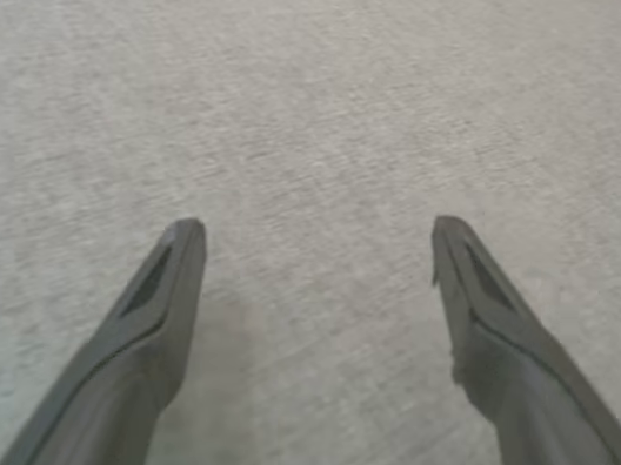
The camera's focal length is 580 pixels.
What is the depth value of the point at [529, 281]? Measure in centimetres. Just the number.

13.6

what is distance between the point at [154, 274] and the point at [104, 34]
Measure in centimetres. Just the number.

9.2

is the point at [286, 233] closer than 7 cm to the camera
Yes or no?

no

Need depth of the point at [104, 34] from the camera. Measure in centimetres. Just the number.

15.4

